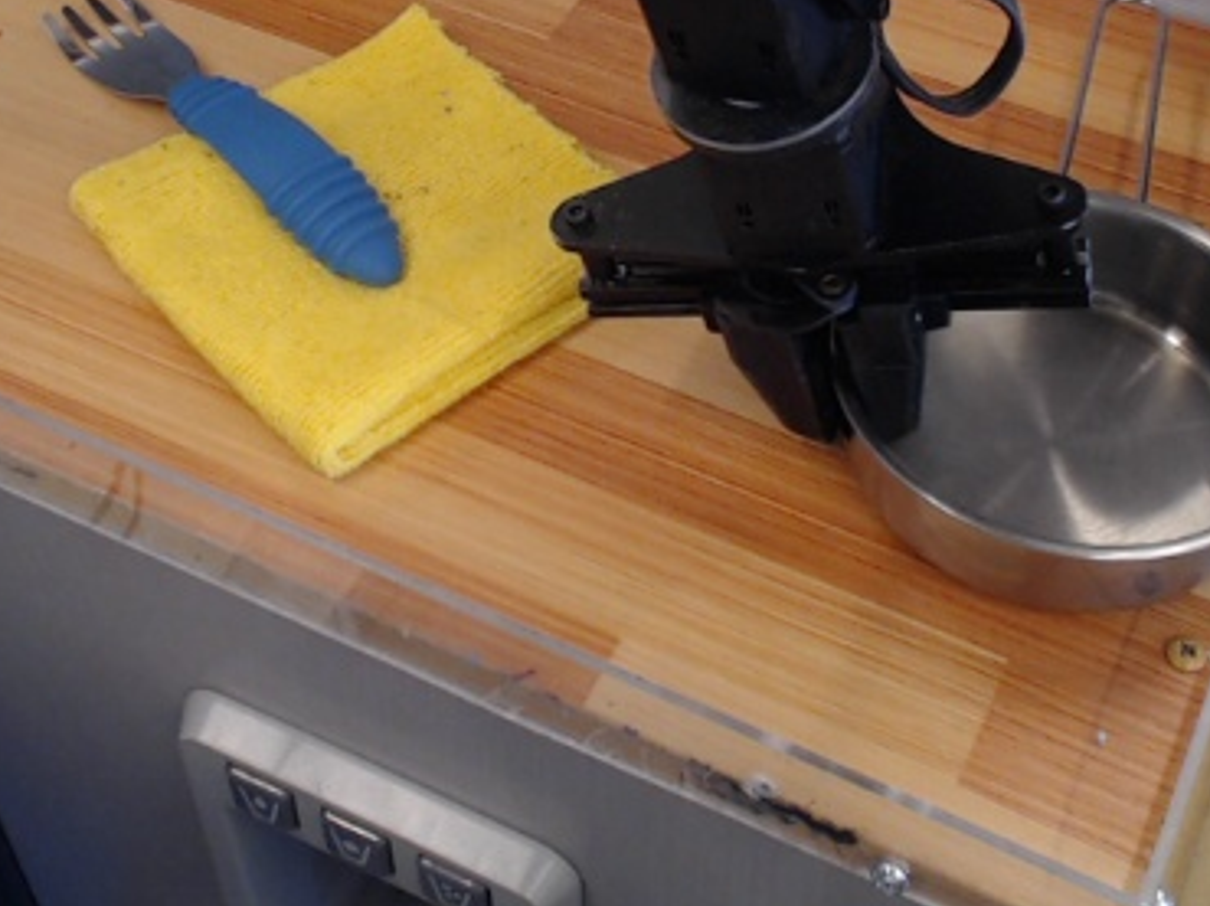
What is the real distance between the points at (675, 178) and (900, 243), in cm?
4.9
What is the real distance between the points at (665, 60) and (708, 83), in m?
0.008
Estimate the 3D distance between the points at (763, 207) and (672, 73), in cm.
3.6
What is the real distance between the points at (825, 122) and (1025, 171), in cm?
5.7
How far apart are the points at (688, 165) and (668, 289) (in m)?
0.026
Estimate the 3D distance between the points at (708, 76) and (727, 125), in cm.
0.9
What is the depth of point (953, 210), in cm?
37.2
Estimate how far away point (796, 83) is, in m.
0.330
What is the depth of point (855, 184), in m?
0.356
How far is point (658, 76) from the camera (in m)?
0.350
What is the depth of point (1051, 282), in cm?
38.2
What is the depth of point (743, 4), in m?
0.318
